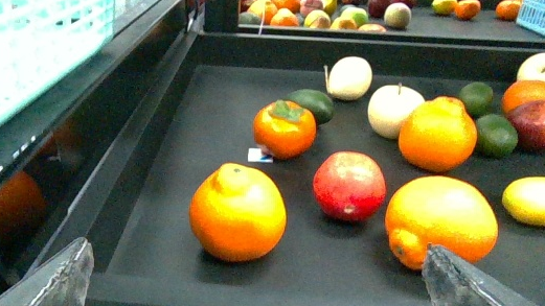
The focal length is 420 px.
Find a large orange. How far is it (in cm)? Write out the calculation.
Position in the image: (239, 211)
Endpoints: (204, 181), (272, 249)
Apparent size = sqrt((272 - 204)^2 + (249 - 181)^2) = 96 px
Real size: about 9.3 cm
Depth = focal length * real size / apparent size = 420 * 9.3 / 96 = 40.7 cm
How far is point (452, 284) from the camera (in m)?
0.089
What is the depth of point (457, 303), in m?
0.087
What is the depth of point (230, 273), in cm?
40.1
